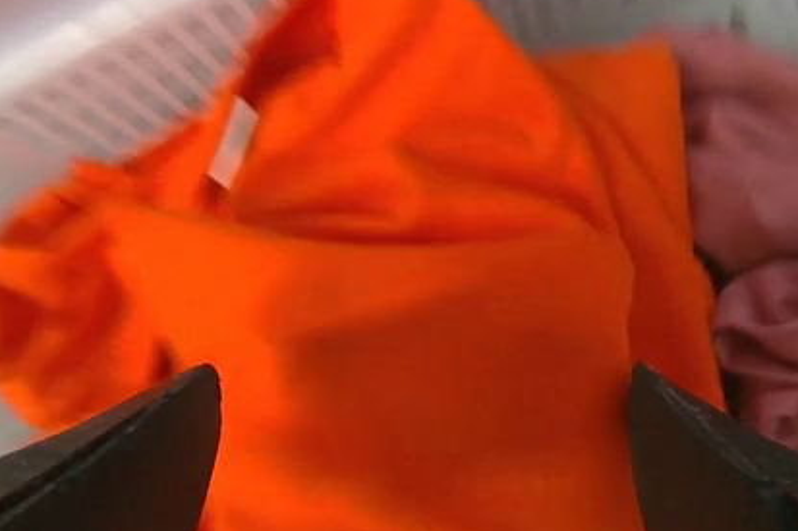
**Given the gripper's current pointing direction, how far ahead of the fingertips is the orange cloth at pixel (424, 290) in centimeters?**
2.2cm.

